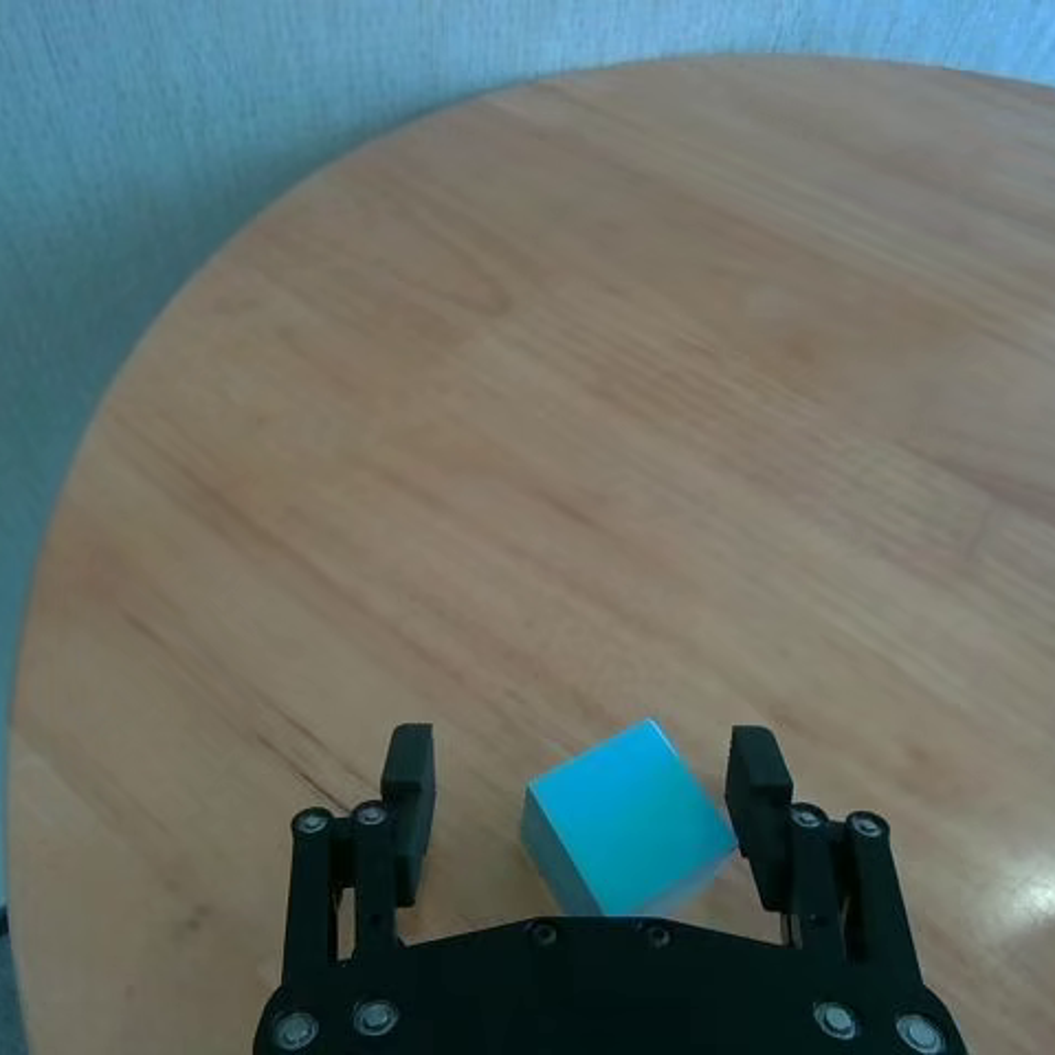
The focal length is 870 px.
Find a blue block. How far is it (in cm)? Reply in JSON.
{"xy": [623, 834], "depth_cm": 16.2}
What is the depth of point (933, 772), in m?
0.206
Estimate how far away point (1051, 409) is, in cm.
28.8
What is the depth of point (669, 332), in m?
0.299
